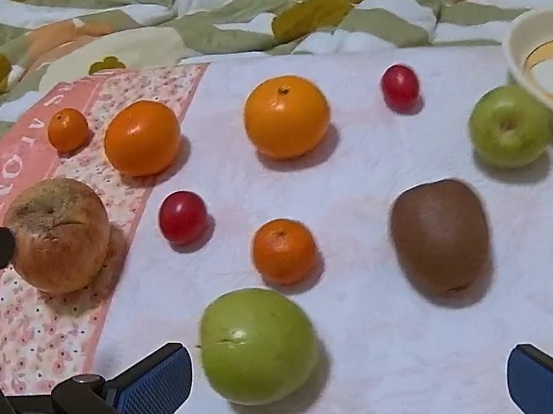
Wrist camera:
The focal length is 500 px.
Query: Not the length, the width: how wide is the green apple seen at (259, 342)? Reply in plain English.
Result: The true width of the green apple seen at (259, 342) is 5.3 centimetres.
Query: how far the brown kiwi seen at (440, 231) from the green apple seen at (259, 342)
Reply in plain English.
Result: The distance separating the brown kiwi seen at (440, 231) and the green apple seen at (259, 342) is roughly 10.4 centimetres.
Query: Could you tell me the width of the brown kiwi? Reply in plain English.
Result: Measured across, the brown kiwi comes to 5.0 centimetres.
